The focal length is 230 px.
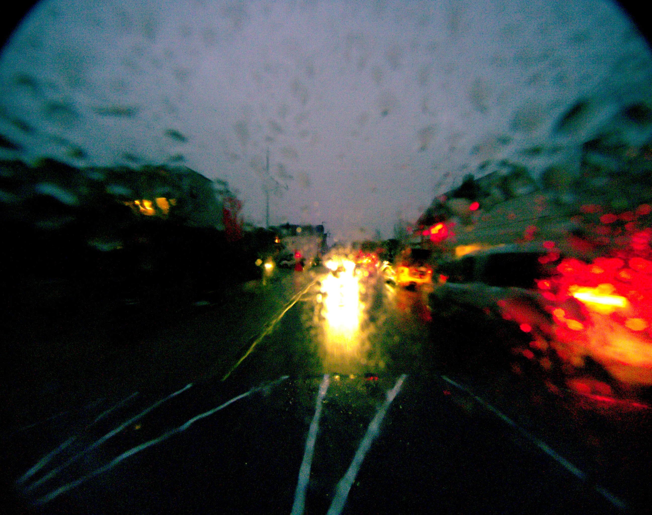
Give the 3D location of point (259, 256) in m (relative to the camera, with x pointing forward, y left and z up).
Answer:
(11.62, 3.45, 0.19)

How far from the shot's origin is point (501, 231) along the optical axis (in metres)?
12.8

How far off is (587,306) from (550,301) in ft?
1.58

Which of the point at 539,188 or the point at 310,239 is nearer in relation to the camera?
the point at 539,188

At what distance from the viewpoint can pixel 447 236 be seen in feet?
69.4

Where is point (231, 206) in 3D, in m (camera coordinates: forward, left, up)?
(19.73, 8.25, 4.57)

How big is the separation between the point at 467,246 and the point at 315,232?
35.3 m

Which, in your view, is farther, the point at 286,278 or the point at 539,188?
the point at 539,188

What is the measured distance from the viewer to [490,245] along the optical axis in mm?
13350

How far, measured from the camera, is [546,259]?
295 cm

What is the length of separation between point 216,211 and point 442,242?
27668mm

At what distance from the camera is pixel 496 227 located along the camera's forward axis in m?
13.7

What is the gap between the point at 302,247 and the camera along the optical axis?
48.0 m

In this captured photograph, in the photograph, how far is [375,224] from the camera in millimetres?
48074

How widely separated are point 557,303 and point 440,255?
854 inches

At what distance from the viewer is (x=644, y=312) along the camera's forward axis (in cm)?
228

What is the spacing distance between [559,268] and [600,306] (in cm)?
54

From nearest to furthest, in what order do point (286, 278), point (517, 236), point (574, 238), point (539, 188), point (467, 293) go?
point (467, 293) < point (574, 238) < point (517, 236) < point (286, 278) < point (539, 188)

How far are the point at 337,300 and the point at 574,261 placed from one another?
7120 mm

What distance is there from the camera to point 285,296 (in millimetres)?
10157

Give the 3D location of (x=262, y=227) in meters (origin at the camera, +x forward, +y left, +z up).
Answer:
(25.26, 7.11, 3.53)

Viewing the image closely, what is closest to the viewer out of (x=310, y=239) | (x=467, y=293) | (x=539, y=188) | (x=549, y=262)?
(x=549, y=262)
